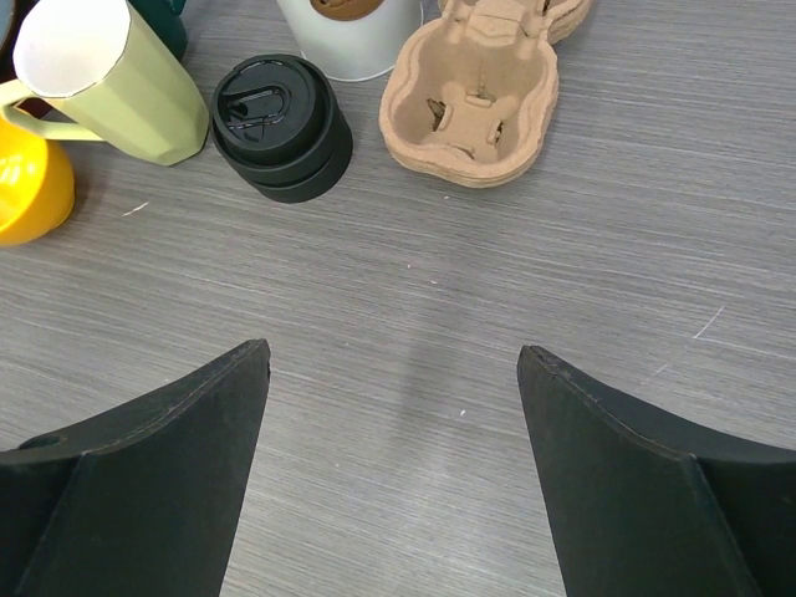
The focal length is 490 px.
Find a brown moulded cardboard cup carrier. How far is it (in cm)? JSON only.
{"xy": [470, 93], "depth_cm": 34.6}
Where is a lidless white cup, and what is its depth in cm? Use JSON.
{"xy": [355, 50], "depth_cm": 35.8}
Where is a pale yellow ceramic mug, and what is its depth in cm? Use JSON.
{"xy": [90, 56], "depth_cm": 29.8}
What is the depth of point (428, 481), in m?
0.32
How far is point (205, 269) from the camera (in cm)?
37.7
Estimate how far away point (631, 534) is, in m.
0.08
